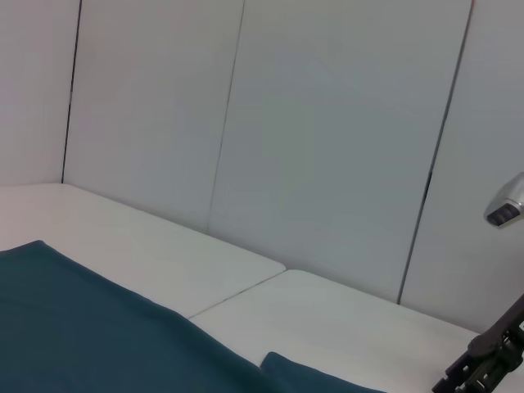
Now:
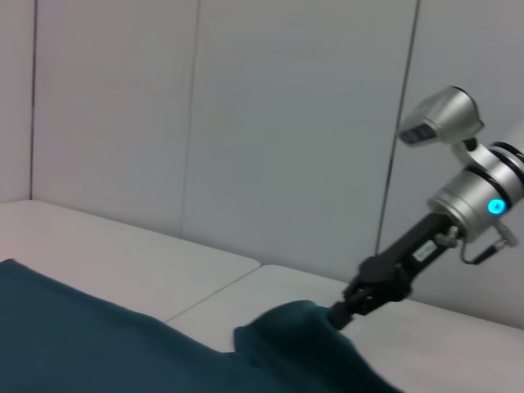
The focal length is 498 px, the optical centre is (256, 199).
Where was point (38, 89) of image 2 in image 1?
[78, 74]
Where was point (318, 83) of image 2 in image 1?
[361, 89]
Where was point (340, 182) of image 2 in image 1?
[375, 191]
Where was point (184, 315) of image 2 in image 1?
[208, 313]
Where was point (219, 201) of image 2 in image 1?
[249, 201]
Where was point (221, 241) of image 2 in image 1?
[247, 240]
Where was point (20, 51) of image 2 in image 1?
[64, 35]
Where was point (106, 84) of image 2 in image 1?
[145, 74]
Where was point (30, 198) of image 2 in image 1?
[61, 182]
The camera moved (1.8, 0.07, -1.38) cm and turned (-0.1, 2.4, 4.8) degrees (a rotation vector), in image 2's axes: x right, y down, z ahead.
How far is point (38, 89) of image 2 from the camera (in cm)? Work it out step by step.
Match in image 1: (78, 74)
Lens distortion: small
With the camera's turn undone = (78, 74) rotated by (0.1, -2.4, -4.8) degrees = (44, 87)
Disparity in x = 44 - 38 = 6 px, too small to triangulate
Depth ≈ 110.3 cm
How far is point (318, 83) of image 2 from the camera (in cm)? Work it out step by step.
Match in image 1: (361, 89)
Lens distortion: small
With the camera's turn undone = (361, 89) rotated by (0.1, -2.4, -4.8) degrees = (330, 81)
Disparity in x = 330 - 318 = 12 px
Pixels from centre = 330 - 256 = 74 px
Depth = (focal length · move right - pixels from centre · move ahead) / disparity = (498 · 1.8 - 74 · (-1.38)) / 12 = (896.4 - (-102.12)) / 12 = 998.52 / 12 = 83.2 cm
